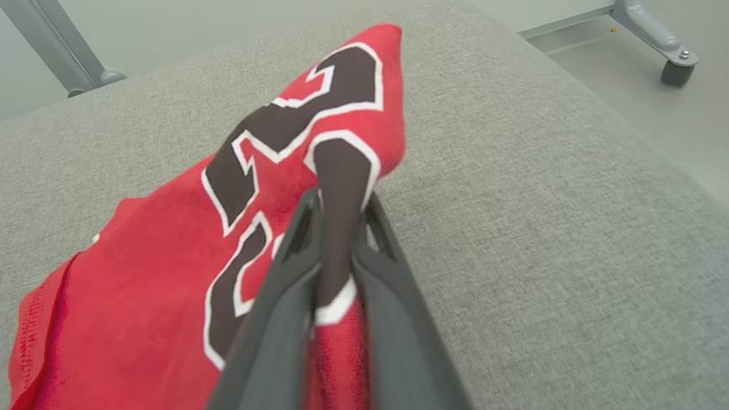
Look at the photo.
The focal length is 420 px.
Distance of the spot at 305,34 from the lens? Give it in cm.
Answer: Its depth is about 35cm.
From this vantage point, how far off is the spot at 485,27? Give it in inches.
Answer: Looks like 13in.
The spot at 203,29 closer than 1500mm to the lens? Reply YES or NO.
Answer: YES.
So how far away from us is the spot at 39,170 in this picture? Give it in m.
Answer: About 0.27m from the camera.
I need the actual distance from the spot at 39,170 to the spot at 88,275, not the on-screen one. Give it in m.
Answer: I get 0.15m.
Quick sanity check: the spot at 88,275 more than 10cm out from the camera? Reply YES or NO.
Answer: YES.
